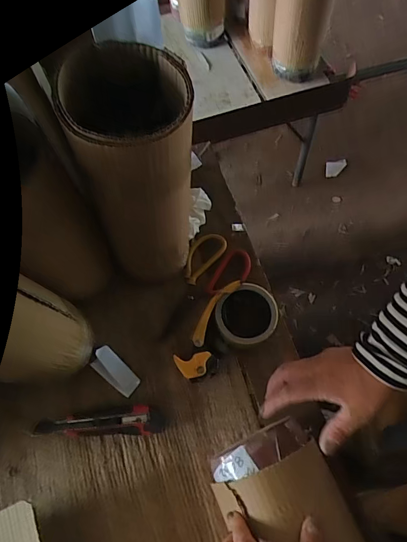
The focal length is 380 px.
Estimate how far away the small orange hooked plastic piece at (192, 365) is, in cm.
51.7
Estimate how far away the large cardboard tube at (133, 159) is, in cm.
48.3
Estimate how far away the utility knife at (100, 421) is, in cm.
54.3
